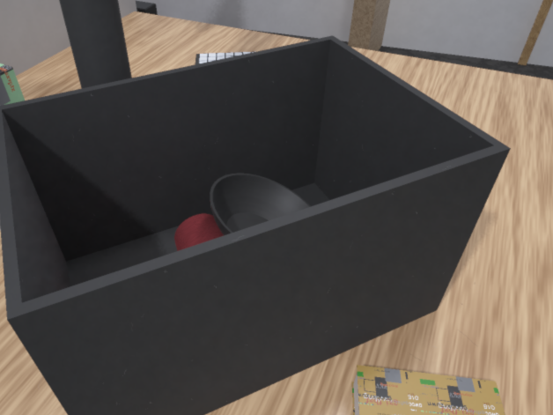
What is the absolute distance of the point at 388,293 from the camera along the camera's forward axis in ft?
1.457

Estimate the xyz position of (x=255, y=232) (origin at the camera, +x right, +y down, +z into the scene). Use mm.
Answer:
(-14, 16, 300)

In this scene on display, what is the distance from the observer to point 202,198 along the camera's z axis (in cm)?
59.8

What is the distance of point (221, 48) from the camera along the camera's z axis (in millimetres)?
1050

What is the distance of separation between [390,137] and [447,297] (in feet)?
0.654

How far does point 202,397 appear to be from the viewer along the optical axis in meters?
0.403

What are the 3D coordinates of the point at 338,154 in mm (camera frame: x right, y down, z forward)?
(80, -69, 599)

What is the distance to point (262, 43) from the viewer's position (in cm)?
107.1

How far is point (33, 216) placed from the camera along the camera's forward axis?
40.2 centimetres

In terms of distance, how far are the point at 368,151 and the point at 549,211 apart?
301mm

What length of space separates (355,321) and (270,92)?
0.916 feet

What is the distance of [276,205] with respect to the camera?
0.551 m

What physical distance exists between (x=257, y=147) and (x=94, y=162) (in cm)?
20.5

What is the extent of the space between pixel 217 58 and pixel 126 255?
1.835 ft

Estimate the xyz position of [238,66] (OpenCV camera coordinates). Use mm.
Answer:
(-43, -157, 502)

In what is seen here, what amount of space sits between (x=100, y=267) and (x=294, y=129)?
0.997ft

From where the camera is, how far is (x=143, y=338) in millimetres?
310

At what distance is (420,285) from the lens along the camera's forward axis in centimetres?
46.6
